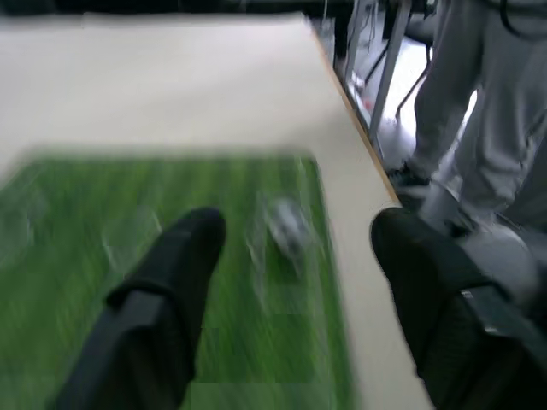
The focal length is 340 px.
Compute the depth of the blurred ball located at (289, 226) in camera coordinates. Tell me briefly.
Depth: 21.1 cm.

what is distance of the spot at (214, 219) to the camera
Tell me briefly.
10.3 cm, roughly.

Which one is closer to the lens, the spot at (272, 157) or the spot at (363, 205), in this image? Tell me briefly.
The spot at (363, 205).

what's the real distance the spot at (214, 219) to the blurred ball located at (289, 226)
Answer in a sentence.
The distance is about 11.2 cm.

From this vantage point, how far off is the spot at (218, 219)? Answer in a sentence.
That's 10.7 cm.

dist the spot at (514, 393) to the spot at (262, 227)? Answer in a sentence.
I get 16.1 cm.

